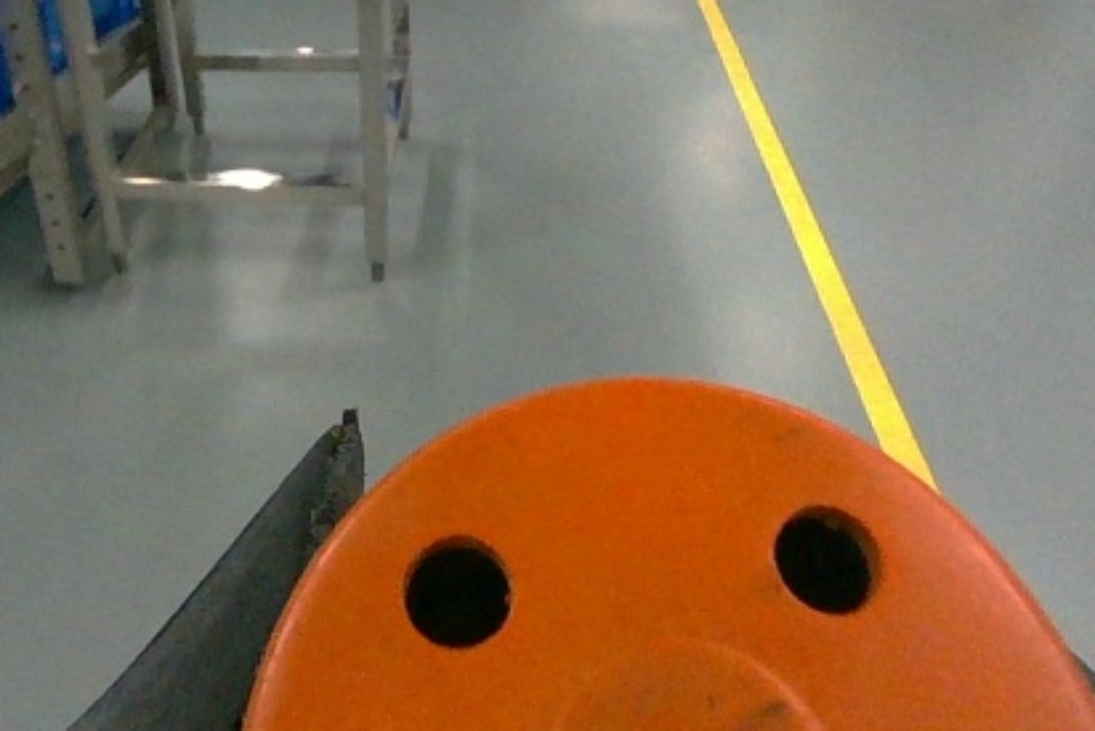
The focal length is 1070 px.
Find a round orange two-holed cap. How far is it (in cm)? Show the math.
Location: (687, 626)
Edges: (288, 606), (1040, 606)
Span in pixels = 1040 - 288 = 752 px
Actual span ≈ 5.2 cm
Depth = focal length · actual span / span in pixels = 1070 · 5.2 / 752 = 7.4 cm
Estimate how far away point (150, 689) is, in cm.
7.3
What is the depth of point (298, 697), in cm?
7.0
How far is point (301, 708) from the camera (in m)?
0.07
